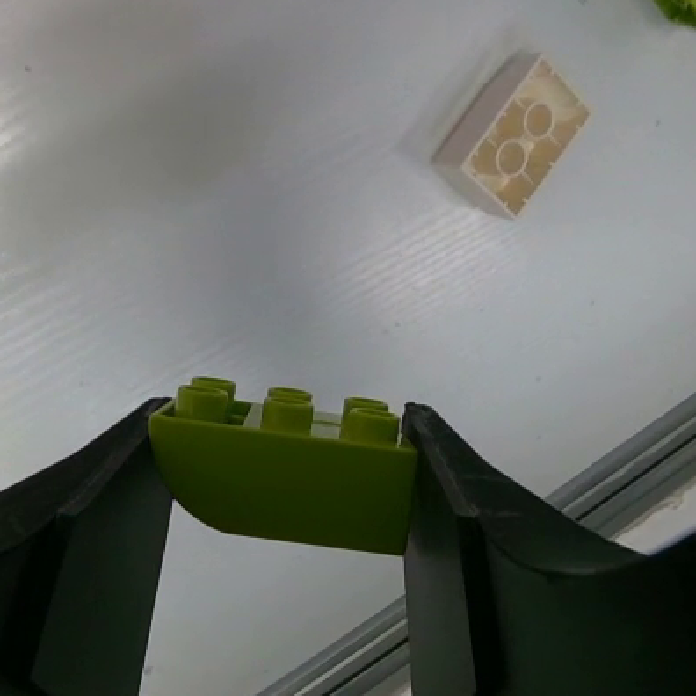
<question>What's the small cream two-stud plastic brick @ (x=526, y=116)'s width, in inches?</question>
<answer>2.0 inches.</answer>
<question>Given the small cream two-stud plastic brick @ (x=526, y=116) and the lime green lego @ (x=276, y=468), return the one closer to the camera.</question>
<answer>The lime green lego.</answer>
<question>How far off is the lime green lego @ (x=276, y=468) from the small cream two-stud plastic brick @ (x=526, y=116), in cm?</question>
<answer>17.3 centimeters.</answer>
